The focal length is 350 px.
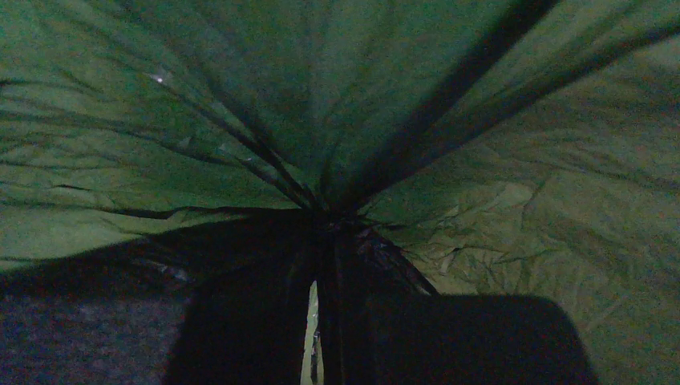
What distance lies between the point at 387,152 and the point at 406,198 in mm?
25

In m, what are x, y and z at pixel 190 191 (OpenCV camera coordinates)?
(-0.067, 0.000, 0.157)

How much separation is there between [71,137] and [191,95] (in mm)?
62

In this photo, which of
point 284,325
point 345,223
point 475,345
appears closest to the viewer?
point 475,345

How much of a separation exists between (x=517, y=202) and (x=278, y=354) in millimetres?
145

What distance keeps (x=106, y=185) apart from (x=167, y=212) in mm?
34

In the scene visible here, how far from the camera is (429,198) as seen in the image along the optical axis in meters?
0.161

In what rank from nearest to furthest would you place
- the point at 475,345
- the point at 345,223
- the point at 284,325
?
the point at 475,345
the point at 284,325
the point at 345,223

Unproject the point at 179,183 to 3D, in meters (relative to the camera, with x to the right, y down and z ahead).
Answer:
(-0.072, -0.003, 0.157)

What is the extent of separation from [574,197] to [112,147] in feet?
0.707

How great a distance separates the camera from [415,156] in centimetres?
15.2

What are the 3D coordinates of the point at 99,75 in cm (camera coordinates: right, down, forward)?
(-9.9, -4.8, 14.3)

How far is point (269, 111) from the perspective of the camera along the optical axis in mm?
141

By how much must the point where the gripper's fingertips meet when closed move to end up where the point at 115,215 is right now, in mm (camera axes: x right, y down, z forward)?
(-100, -8, 15)

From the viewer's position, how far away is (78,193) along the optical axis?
0.539 ft

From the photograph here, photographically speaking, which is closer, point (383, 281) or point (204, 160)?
point (383, 281)

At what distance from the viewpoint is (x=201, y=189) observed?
0.156 metres

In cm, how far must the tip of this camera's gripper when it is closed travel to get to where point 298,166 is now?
3.2

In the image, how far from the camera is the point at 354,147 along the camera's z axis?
0.146 metres

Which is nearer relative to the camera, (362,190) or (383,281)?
(383,281)

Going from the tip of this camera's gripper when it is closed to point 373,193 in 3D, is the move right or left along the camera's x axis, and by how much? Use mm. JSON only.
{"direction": "right", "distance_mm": 22}

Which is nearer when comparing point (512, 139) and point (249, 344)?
point (249, 344)

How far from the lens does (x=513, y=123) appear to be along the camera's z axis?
0.154 meters

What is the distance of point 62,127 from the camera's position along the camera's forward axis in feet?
0.499

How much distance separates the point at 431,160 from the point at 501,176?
1.49 inches

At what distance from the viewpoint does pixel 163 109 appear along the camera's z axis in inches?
5.78
